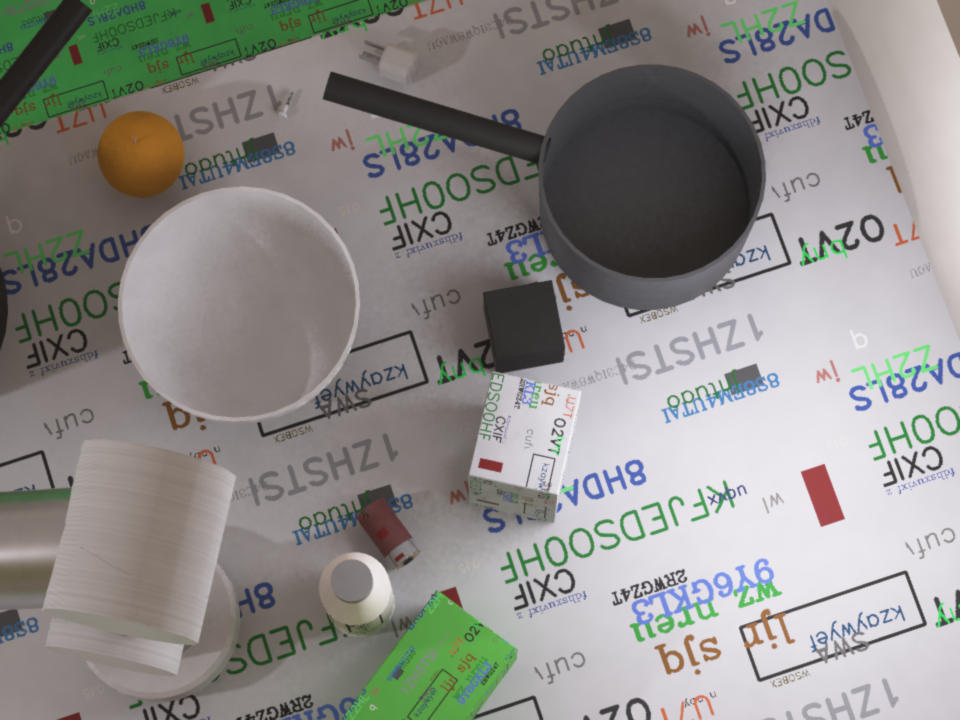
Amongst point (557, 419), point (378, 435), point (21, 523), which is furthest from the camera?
point (378, 435)

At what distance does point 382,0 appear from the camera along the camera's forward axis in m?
2.798

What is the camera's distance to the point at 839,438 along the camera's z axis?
1.944 metres

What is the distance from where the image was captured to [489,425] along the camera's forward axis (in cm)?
182.1

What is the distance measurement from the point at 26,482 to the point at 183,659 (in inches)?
7.56

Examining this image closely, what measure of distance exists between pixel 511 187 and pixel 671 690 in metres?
0.410

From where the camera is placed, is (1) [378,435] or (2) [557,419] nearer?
(2) [557,419]

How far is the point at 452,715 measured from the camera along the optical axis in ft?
6.003

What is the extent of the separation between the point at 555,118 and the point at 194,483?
562 millimetres

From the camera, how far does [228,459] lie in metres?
1.943

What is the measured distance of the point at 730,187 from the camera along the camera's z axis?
1985 millimetres

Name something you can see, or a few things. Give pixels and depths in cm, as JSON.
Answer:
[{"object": "box", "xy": [523, 446], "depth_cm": 181.8}, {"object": "pot", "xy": [621, 177], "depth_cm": 198.8}]

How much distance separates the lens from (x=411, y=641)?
184.2cm

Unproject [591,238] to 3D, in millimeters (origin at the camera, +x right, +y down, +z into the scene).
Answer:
(87, -95, 1977)

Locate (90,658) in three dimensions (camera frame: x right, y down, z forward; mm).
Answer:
(-267, 205, 1743)

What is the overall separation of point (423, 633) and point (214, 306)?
1.036 ft

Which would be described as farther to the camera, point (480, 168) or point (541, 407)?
point (480, 168)

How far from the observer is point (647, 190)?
1.985 m
